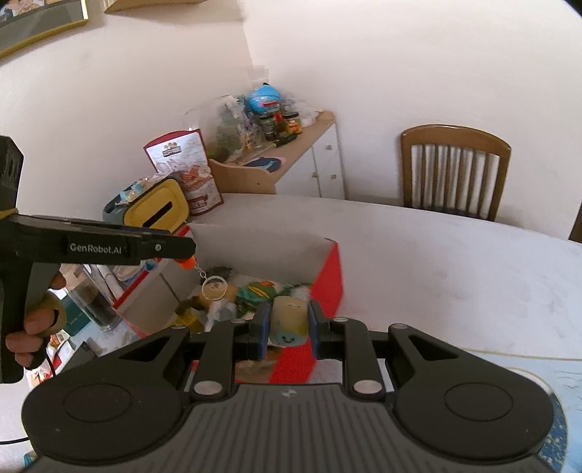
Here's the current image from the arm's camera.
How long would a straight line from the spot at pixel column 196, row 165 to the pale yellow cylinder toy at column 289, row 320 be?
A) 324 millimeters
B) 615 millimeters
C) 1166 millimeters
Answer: B
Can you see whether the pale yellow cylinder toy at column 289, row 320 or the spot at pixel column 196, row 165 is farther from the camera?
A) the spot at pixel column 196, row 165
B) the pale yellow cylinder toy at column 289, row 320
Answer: A
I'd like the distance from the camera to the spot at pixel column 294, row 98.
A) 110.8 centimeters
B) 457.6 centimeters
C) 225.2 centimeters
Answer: A
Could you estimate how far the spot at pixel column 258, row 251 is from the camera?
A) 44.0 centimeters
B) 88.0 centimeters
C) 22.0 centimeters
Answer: A
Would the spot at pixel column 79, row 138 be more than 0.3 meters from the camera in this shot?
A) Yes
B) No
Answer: A
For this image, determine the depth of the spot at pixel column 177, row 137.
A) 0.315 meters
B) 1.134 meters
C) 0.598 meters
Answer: C
